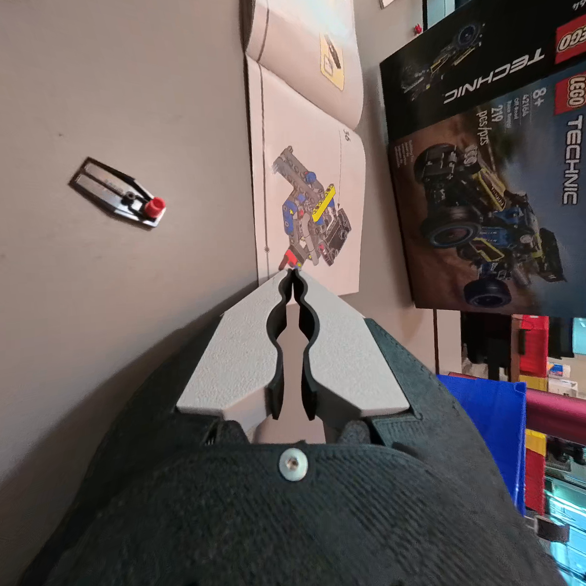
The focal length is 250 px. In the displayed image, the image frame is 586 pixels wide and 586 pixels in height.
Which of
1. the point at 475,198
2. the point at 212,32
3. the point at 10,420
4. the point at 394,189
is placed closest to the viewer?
the point at 10,420

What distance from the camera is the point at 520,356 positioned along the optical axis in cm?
130.2

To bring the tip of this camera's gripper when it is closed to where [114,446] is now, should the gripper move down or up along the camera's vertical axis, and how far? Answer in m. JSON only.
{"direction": "down", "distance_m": 0.049}

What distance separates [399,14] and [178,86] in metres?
0.308

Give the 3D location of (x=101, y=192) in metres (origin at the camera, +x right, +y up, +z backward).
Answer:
(-0.068, 0.035, -0.087)

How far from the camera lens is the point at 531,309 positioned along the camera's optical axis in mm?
231

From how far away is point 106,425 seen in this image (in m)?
0.091

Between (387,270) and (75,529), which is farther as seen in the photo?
(387,270)

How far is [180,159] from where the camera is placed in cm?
10.8

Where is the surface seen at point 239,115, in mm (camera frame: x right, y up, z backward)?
(-28, 93, -128)

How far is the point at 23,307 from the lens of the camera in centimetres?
7.6

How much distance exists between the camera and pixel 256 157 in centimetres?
13.5

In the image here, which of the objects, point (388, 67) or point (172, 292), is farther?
point (388, 67)

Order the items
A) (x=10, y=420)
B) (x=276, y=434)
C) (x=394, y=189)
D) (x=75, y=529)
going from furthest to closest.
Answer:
(x=394, y=189)
(x=276, y=434)
(x=10, y=420)
(x=75, y=529)

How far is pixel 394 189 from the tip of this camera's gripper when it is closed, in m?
0.185

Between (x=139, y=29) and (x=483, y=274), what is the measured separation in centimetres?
30.1

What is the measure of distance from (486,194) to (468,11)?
0.132m

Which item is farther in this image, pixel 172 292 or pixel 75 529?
pixel 172 292

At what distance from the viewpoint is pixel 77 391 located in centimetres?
8.5

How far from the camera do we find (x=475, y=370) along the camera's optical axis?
2.667 meters

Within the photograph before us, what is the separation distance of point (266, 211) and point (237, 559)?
0.133 meters

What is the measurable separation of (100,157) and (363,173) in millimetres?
187

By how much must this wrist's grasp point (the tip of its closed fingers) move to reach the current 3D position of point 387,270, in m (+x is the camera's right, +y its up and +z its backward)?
(0.098, 0.009, -0.104)

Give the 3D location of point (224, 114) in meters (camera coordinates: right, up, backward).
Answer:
(-0.034, 0.088, -0.122)

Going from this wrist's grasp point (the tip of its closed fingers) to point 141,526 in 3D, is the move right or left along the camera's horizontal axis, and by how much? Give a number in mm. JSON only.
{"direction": "left", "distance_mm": 26}

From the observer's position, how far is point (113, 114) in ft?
0.297

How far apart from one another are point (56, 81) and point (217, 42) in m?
0.076
